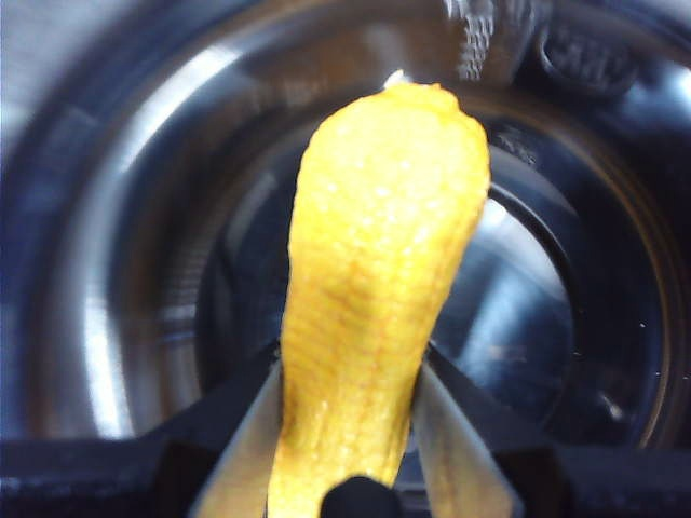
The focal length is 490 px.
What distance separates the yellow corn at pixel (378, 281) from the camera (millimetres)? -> 96 mm
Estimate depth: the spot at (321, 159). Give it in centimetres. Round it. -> 10 cm
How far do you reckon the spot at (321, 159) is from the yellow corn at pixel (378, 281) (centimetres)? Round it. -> 3 cm
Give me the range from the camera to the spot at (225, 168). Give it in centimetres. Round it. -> 17 cm
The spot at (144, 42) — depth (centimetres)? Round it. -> 13 cm
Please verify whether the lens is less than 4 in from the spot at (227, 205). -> no
